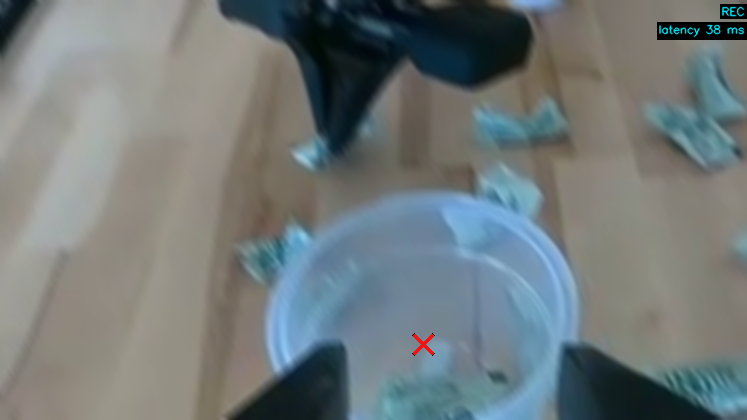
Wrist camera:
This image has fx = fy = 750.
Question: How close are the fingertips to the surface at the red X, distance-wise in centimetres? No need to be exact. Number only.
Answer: 24

